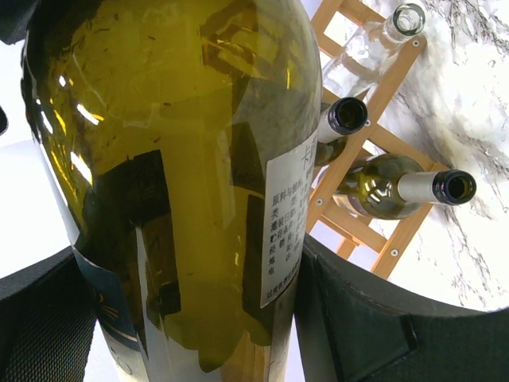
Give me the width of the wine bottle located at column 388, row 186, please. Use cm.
6.2 cm

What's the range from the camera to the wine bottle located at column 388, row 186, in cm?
35.5 cm

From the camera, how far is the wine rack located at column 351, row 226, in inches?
15.8 in

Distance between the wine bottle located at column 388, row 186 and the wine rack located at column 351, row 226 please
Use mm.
68 mm

